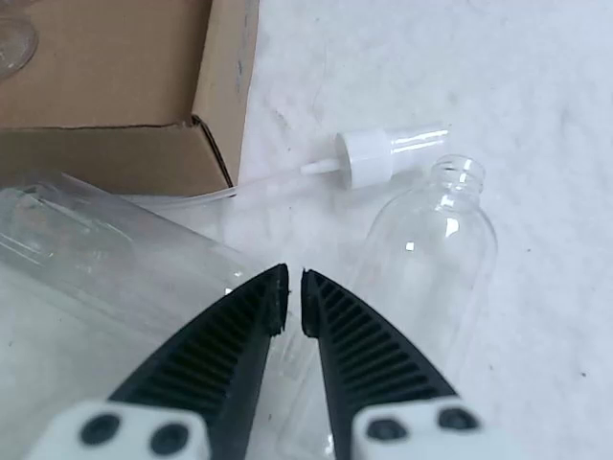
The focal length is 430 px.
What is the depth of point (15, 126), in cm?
13.1
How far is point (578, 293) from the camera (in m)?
0.165
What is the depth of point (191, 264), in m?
0.169
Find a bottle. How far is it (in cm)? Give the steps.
Pixel: (426, 261)
Edge pixels: (366, 239), (487, 276)
Apparent size = sqrt((487 - 366)^2 + (276 - 239)^2) = 127 px
Actual size: about 4.8 cm
Depth = focal length * actual size / apparent size = 430 * 4.8 / 127 = 16.3 cm
